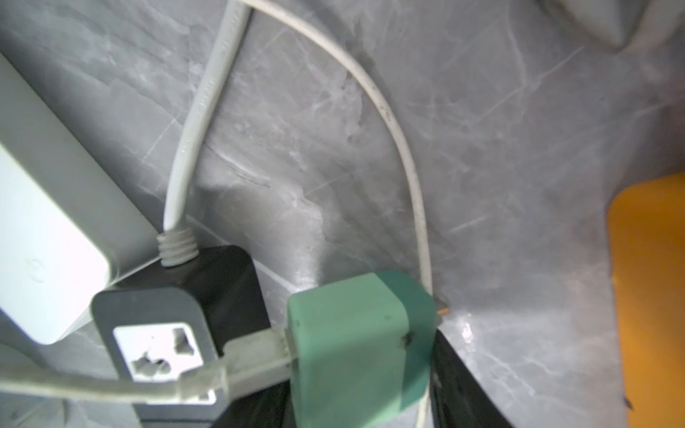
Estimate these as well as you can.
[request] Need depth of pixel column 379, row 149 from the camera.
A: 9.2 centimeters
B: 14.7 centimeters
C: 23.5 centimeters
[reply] A
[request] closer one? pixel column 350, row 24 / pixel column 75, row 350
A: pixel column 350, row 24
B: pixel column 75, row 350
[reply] A
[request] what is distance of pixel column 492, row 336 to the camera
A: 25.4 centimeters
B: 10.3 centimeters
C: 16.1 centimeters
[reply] B
